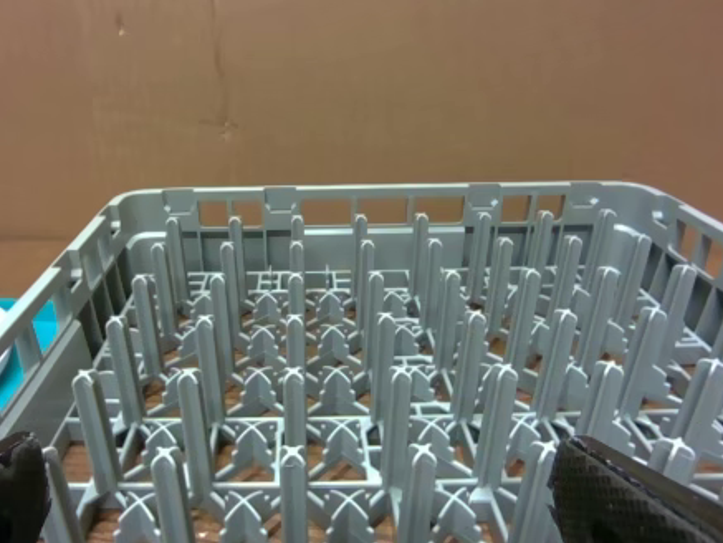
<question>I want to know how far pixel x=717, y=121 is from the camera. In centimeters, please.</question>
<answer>58.4 cm</answer>
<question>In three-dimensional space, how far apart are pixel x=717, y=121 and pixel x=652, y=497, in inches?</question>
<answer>24.7 in</answer>
